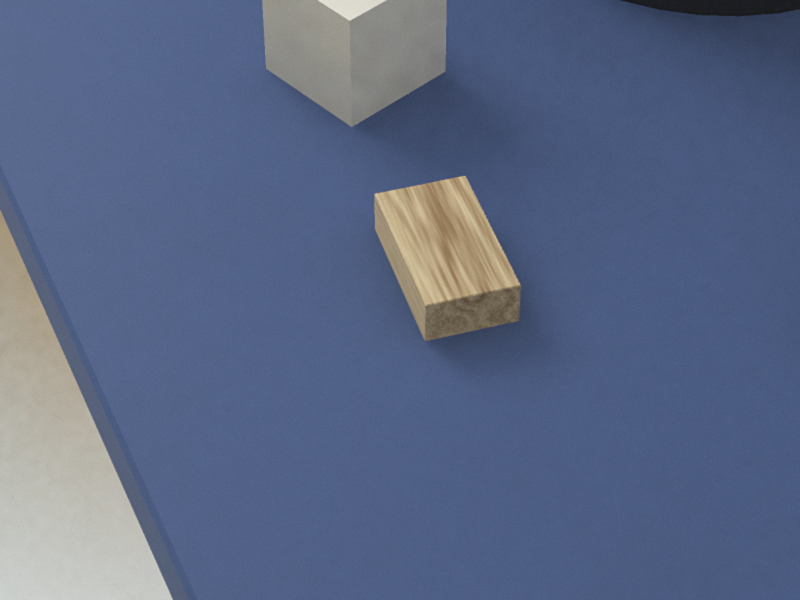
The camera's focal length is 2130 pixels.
From the lens, the spot at pixel (410, 0) is about 32.6 inches away.
The z-distance from the camera to the block at (446, 258) is 30.0 inches.
The camera sees the spot at pixel (434, 293) at a depth of 29.5 inches.
The front-to-back separation from the spot at pixel (555, 502) back to the spot at pixel (304, 21) is 5.1 inches.
From where the picture was taken, the spot at pixel (225, 466) is about 28.1 inches away.
The distance between the camera and the spot at pixel (366, 296) comes out to 30.5 inches.
The range from the camera to the spot at pixel (631, 452) is 28.3 inches.
